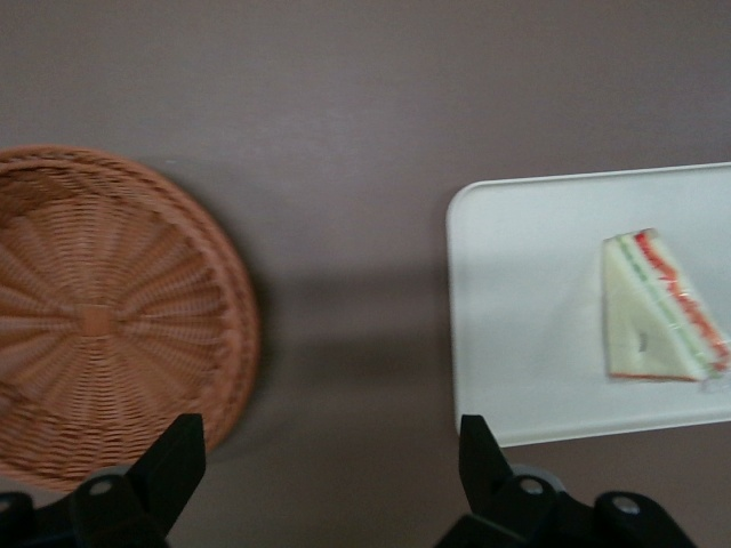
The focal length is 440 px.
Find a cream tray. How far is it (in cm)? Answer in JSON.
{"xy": [514, 344], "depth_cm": 43.7}
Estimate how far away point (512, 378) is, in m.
0.443
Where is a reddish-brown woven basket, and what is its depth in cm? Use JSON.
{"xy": [103, 319], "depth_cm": 39.4}
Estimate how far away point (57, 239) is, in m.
0.381
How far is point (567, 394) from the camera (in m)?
0.450
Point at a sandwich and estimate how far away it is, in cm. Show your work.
Pixel: (664, 309)
Endpoints: (663, 244), (668, 380)
Span in pixels = sqrt((668 - 663)**2 + (380 - 244)**2) = 136 px
True span ~ 12.6 cm
Depth = focal length * true span / span in pixels = 440 * 12.6 / 136 = 40.8 cm
